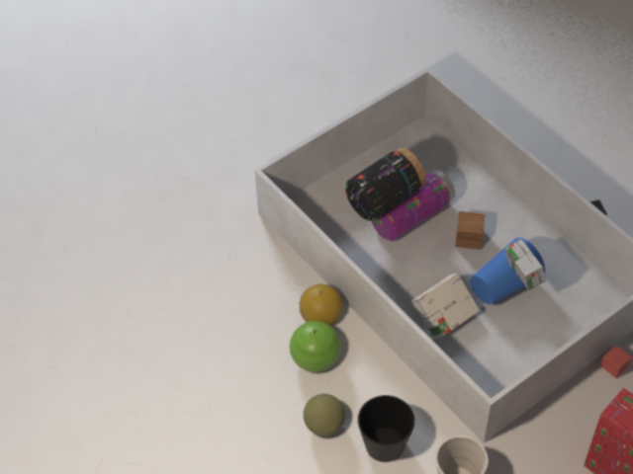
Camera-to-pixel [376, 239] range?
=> 7.3 feet.
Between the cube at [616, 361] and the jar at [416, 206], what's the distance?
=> 1.4 feet.
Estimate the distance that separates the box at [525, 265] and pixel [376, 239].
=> 1.0 feet.
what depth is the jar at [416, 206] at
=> 7.2 feet.
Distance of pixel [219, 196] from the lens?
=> 7.5 feet.
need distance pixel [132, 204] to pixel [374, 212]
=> 1.5 feet.
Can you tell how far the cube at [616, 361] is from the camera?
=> 6.6 feet.
